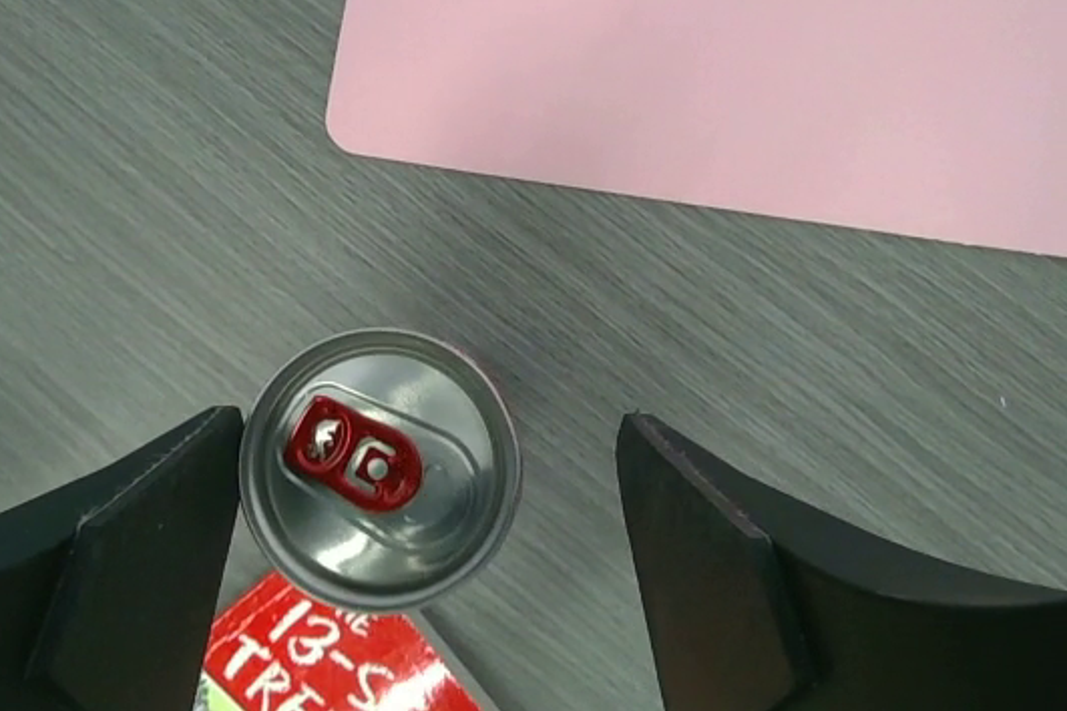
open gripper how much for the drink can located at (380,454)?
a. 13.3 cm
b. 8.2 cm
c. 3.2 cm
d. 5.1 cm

d

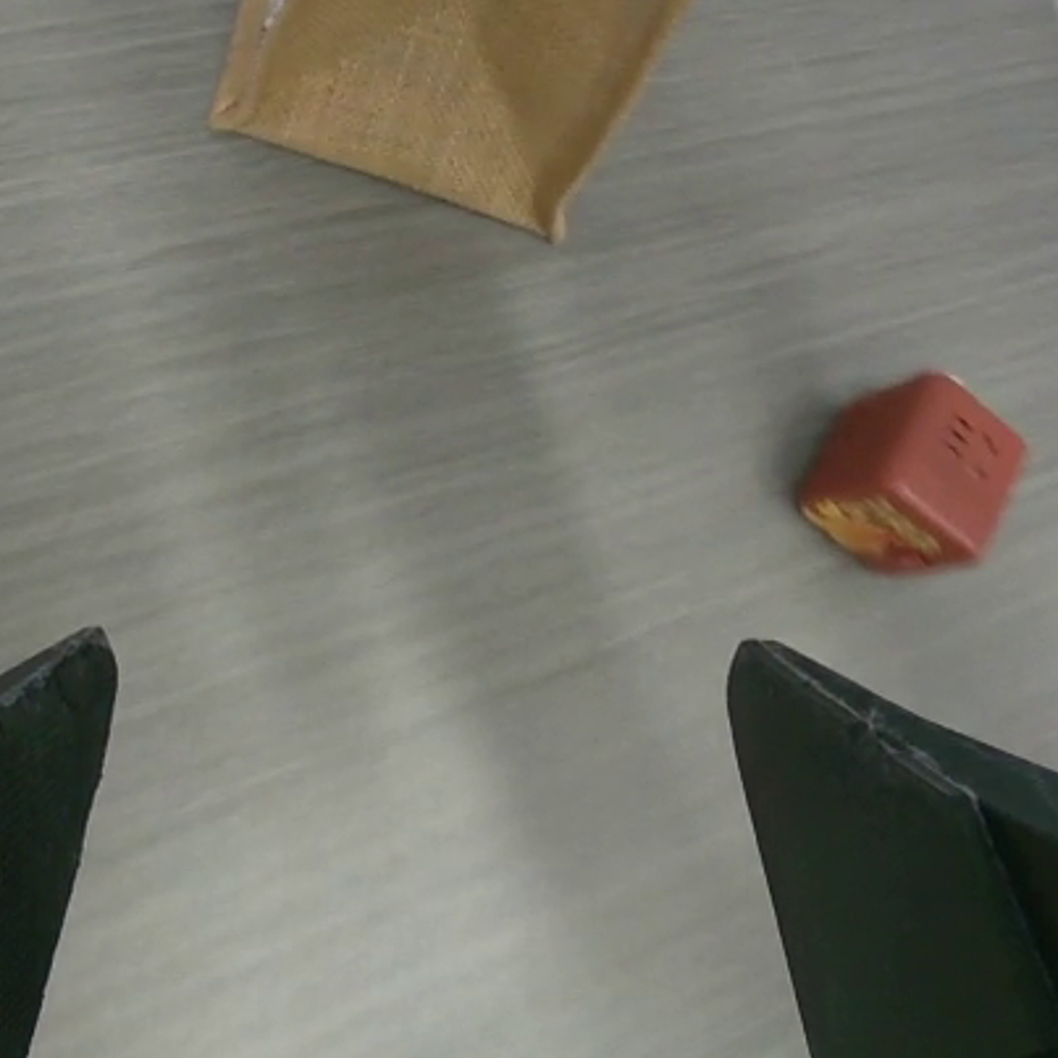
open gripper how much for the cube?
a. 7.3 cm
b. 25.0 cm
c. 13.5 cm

a

